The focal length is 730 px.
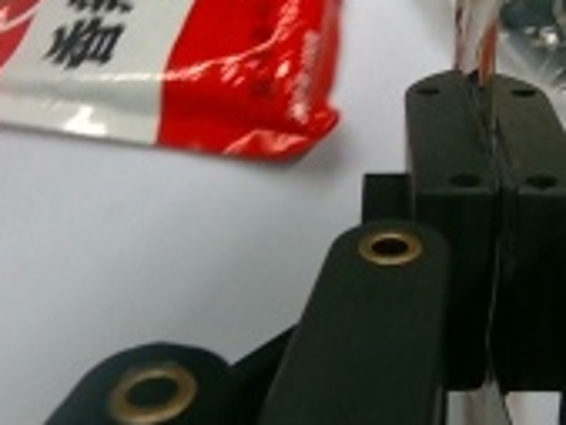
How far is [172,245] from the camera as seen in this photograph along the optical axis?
25.5 cm

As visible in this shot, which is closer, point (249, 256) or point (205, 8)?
point (249, 256)

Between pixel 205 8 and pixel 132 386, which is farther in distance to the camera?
pixel 205 8

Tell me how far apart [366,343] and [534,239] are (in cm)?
2.9

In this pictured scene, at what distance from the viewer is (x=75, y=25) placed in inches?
11.28

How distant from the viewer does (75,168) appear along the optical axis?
0.269 m

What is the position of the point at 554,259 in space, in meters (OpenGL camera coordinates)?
(0.032, -0.006, -0.082)

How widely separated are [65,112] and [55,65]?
18 millimetres

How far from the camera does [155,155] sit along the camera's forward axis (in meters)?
0.271

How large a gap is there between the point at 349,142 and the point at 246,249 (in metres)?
0.057

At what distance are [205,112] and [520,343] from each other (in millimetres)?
198

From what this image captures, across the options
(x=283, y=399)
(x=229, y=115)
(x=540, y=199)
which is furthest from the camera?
(x=229, y=115)

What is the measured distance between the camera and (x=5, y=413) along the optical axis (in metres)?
0.232

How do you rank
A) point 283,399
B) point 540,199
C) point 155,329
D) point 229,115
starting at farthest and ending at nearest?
point 229,115 > point 155,329 > point 540,199 > point 283,399

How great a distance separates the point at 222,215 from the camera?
26.0cm

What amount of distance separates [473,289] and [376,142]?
19.1 centimetres

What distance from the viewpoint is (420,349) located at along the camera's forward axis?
0.063m

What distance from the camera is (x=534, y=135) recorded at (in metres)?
0.093

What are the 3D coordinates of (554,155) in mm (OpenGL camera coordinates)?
(34, 7, -88)

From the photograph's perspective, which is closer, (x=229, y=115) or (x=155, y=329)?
(x=155, y=329)

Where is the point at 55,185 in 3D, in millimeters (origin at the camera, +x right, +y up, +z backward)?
(-75, 10, -266)

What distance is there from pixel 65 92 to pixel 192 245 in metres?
0.073

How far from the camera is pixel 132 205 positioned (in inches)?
10.32
